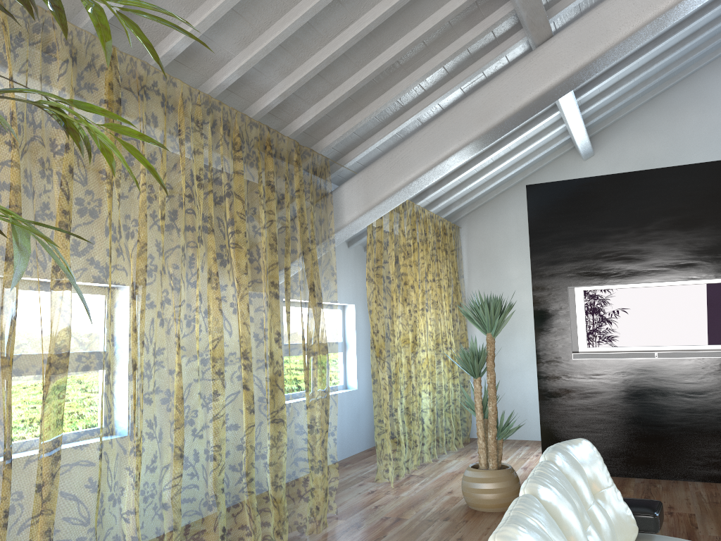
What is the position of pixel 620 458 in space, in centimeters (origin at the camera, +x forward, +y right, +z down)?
(528, 220, 159)

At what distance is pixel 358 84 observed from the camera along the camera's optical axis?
4.10 metres

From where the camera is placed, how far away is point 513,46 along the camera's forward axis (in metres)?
4.56

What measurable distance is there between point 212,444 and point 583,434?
13.7 feet

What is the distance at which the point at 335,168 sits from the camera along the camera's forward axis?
5.08 meters

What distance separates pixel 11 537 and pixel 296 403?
3720 millimetres

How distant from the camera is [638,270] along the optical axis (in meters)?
5.35

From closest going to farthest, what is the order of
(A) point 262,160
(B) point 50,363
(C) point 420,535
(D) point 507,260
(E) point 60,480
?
(C) point 420,535 < (E) point 60,480 < (D) point 507,260 < (A) point 262,160 < (B) point 50,363

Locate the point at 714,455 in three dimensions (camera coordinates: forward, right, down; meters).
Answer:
(5.00, 2.83, 1.48)

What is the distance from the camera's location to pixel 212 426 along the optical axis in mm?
7497

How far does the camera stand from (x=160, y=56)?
122 inches

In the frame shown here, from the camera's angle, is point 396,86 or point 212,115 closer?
point 396,86

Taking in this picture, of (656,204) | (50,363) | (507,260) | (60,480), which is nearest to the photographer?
(656,204)

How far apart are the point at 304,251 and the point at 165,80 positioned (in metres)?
6.03

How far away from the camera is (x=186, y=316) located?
7.82 metres

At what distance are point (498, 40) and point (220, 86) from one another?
2.15 meters

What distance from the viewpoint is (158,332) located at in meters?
6.98

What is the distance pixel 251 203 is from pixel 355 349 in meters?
3.02

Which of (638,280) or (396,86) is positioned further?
(638,280)

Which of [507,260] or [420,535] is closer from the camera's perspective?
[420,535]

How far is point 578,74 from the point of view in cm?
422

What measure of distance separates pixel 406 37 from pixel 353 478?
368 centimetres

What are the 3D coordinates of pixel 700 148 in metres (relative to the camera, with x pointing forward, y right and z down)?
(6.73, 3.66, -1.31)
